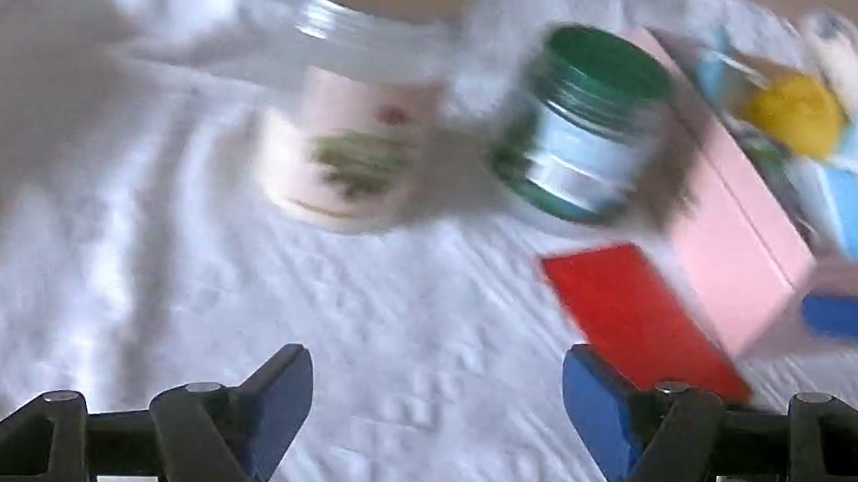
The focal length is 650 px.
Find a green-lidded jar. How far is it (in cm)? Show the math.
Pixel: (581, 122)
Endpoints: (514, 91), (650, 160)
Apparent size = sqrt((650 - 514)**2 + (160 - 91)**2) = 153 px
Real size ~ 6.7 cm
Distance = focal length * real size / apparent size = 650 * 6.7 / 153 = 28.5 cm
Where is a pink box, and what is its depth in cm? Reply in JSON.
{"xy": [749, 271], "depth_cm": 26.2}
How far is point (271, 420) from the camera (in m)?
0.105
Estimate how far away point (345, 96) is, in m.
0.227
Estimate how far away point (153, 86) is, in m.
0.303
